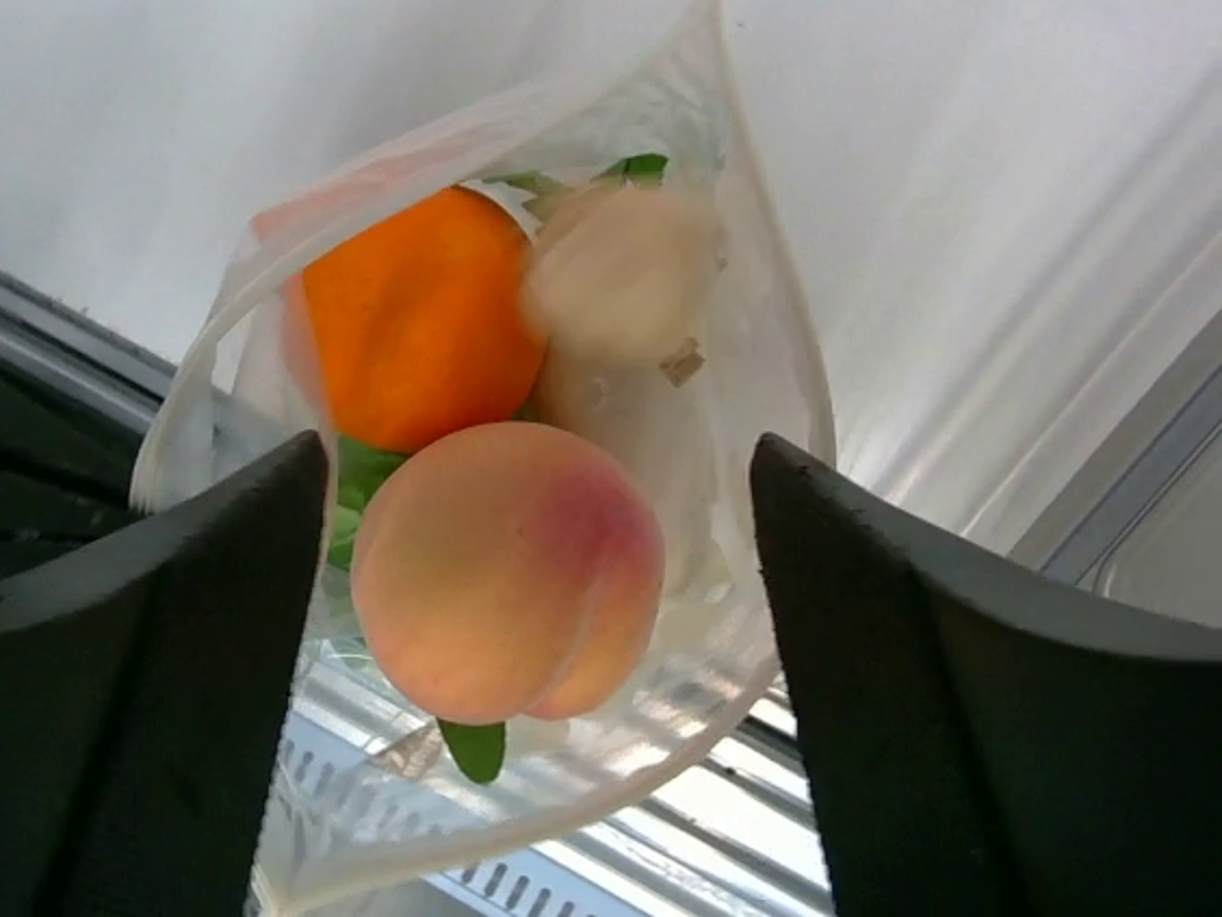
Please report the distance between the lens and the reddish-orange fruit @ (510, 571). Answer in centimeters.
19.2 centimeters.

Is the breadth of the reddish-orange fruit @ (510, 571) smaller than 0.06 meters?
No

